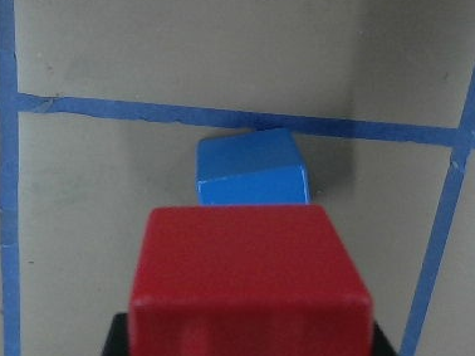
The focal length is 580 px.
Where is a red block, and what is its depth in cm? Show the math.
Location: (251, 320)
Edge pixels: (130, 319), (371, 319)
Span in the image = 371 - 130 = 241 px
Physical span ≈ 5.0 cm
Distance from the camera = focal length · physical span / span in the image = 580 · 5.0 / 241 = 12.0 cm
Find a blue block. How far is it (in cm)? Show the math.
Location: (254, 169)
Edge pixels: (198, 168), (305, 165)
Span in the image = √((305 - 198)² + (168 - 165)²) = 107 px
Physical span ≈ 4.9 cm
Distance from the camera = focal length · physical span / span in the image = 580 · 4.9 / 107 = 26.6 cm
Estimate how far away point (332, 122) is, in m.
0.300
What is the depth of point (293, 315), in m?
0.120
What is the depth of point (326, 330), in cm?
12.0
